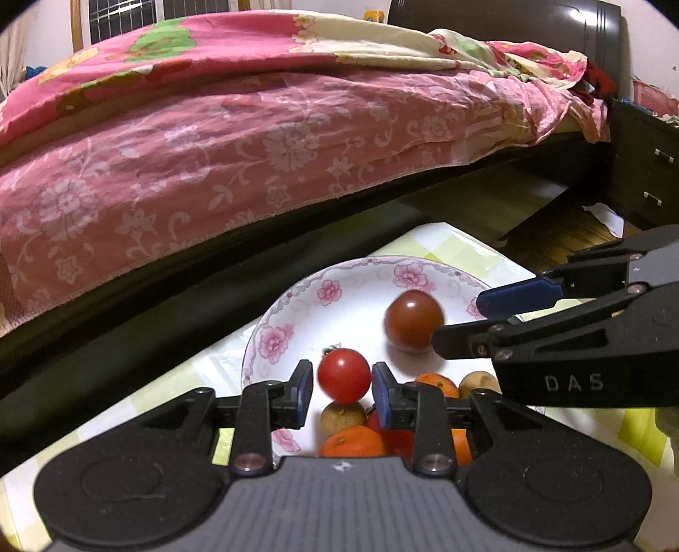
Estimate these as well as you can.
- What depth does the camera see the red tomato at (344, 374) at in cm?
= 14.4
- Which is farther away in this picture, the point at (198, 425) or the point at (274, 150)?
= point at (274, 150)
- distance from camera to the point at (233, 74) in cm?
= 19.0
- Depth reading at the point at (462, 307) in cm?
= 22.2
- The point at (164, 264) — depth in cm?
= 19.4
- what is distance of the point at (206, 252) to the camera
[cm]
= 21.0
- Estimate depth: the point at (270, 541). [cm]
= 3.8
